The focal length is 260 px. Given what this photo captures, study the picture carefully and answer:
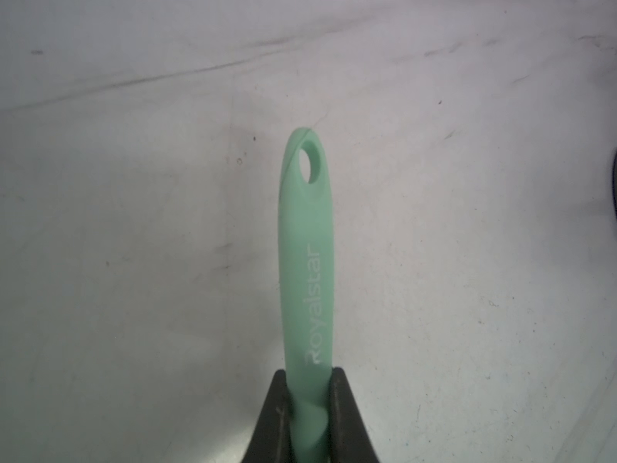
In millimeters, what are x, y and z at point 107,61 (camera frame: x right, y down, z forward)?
(-71, -57, 92)

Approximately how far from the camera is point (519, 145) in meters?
0.206

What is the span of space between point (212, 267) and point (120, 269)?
30 millimetres

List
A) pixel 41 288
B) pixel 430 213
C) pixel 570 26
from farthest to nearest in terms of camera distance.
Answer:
pixel 570 26, pixel 430 213, pixel 41 288

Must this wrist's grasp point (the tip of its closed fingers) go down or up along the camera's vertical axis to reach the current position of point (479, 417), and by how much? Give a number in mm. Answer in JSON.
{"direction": "down", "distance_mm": 60}

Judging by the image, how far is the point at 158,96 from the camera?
0.098 meters

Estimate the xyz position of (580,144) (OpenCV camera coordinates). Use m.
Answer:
(0.269, -0.080, 0.255)

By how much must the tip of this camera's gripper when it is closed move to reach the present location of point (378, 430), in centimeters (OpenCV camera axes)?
(3.5, 4.3, 3.6)

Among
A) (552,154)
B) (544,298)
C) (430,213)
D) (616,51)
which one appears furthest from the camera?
(616,51)

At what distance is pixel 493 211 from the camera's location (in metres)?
0.184

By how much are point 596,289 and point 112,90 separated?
0.394 meters

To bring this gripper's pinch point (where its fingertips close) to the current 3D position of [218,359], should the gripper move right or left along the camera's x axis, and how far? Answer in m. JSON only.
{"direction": "left", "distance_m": 0.035}

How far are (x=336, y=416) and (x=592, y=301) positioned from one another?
31.6 centimetres

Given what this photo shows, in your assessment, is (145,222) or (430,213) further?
(430,213)

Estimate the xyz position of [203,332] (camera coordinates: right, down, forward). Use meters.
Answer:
(-0.040, 0.037, 0.099)

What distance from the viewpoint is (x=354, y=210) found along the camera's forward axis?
0.133 meters

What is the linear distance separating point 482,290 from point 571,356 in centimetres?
13.2

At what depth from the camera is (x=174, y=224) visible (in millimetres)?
98

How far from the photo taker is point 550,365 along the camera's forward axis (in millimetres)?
203

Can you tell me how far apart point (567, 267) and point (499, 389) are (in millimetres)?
131

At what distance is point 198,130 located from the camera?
104 mm

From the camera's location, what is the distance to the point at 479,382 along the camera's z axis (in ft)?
0.544

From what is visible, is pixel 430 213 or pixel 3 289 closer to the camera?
pixel 3 289

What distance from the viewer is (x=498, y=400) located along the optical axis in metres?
0.173

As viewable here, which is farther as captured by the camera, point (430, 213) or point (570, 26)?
point (570, 26)

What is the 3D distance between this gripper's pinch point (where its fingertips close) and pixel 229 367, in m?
0.033

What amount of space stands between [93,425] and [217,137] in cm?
10.3
